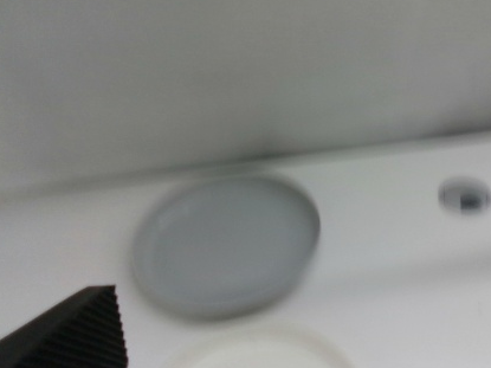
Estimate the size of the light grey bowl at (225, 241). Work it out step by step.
True span ≈ 18.2 cm
Opposite edges: (132, 266), (319, 229)
Apparent span = √((319 − 132)² + (266 − 229)²) = 191 px
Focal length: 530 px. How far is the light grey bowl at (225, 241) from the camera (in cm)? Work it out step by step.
Distance from the camera = focal length × true span / apparent span = 530 × 18.2 / 191 = 50.5 cm
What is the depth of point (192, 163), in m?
0.655
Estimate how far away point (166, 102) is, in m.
0.593
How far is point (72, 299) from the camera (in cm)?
10.2
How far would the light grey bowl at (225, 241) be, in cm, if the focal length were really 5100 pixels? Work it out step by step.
Distance from the camera = focal length × true span / apparent span = 5100 × 18.2 / 191 = 486.0 cm
